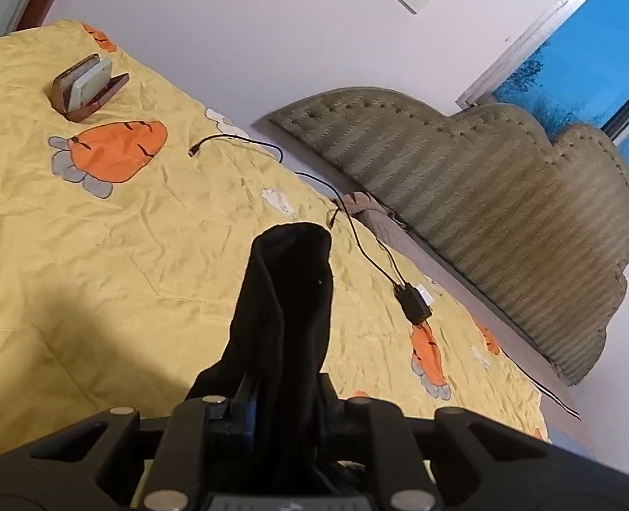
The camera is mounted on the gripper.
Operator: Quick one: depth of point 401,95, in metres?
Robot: 1.10 m
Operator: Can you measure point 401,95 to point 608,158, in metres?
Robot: 0.83 m
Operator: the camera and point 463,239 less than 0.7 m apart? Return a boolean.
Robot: false
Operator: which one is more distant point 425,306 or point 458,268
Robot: point 458,268
